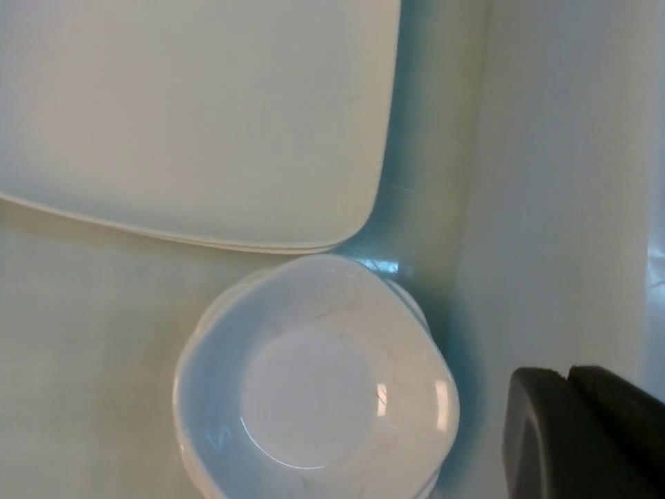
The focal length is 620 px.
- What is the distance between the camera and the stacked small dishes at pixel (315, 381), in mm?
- That's 326 mm.
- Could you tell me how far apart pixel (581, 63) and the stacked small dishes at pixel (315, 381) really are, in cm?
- The distance is about 20.7 cm.
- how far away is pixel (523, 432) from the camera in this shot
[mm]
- Roughly 107 mm from the viewpoint.
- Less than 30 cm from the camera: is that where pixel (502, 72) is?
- No.
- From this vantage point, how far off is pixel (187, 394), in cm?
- Roughly 28.8 cm from the viewpoint.
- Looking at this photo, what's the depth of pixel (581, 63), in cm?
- It's about 31.2 cm away.
